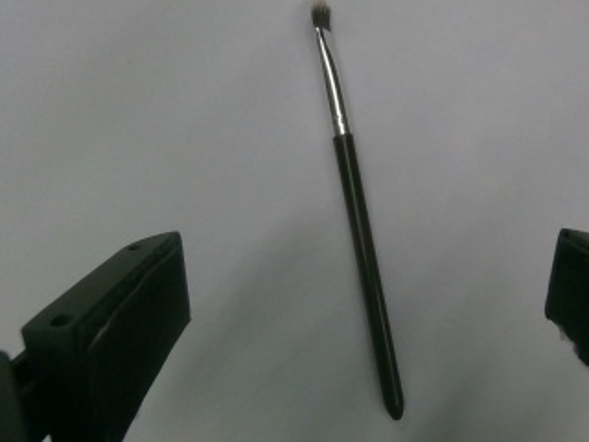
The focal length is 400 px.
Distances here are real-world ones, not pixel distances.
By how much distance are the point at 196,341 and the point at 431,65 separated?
13.6 cm

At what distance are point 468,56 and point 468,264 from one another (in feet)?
0.27

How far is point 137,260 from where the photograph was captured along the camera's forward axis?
81mm

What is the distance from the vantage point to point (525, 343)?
14.4cm

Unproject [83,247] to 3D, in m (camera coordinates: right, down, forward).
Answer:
(-0.075, 0.010, 0.150)

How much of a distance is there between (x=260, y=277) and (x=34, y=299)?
8.0 centimetres

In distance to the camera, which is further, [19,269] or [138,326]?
[19,269]

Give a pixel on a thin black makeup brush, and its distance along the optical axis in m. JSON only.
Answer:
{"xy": [356, 212], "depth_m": 0.146}

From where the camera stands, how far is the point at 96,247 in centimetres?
15.0

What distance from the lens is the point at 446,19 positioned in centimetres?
15.2

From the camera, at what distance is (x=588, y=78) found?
0.489ft

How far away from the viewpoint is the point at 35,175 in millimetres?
152

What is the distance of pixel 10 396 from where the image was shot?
0.05 m

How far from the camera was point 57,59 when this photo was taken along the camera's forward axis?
155mm

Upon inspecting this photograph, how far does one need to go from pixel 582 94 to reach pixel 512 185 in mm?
47

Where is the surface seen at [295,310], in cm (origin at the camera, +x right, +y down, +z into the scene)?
(0.1, 3.3, 14.7)

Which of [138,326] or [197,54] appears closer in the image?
[138,326]
